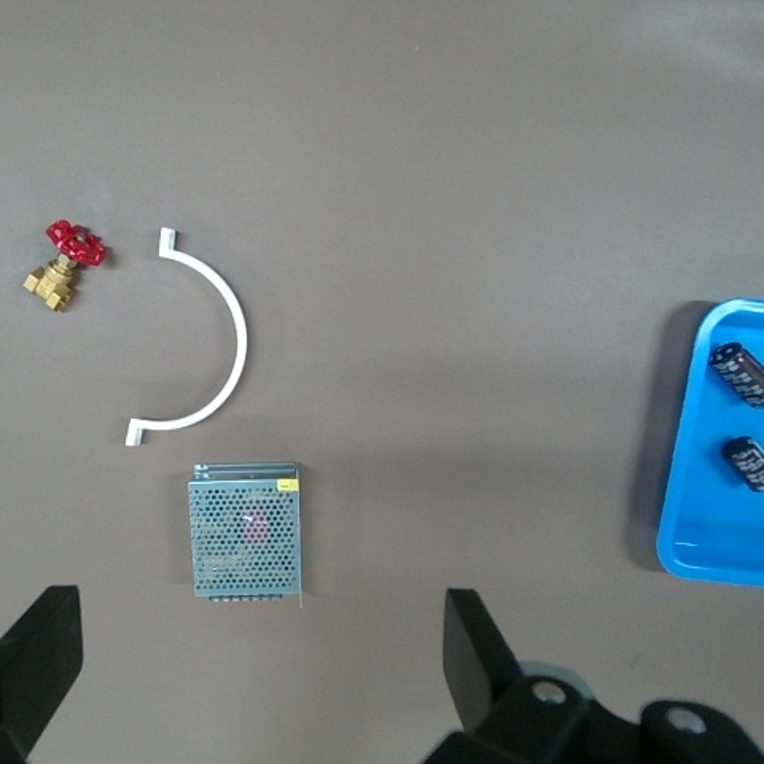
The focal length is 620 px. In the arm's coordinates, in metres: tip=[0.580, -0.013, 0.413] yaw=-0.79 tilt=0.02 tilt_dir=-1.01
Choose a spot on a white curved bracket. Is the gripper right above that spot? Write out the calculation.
White curved bracket: at (166, 245)
Spot straight below the gripper: (282, 414)
Error right in the picture ≈ -0.098 m
Error up in the picture ≈ 0.154 m
Picture right, in the arm's axes = (cos(yaw), sin(yaw)) = (cos(-0.79), sin(-0.79)) = (0.704, -0.710)
Picture up, in the arm's axes = (-sin(yaw), cos(yaw)) = (0.710, 0.704)
Move = error right · picture right + error up · picture up = -0.098 · (0.704, -0.710) + 0.154 · (0.710, 0.704) = (0.040, 0.178) m
New position = tip + move = (0.580, -0.013) + (0.040, 0.178) = (0.620, 0.165) m
Length of the move = √(0.040² + 0.178²) = 0.182 m
Lined up (within 0.02 m)? 0.182 ≥ 0.02, so no
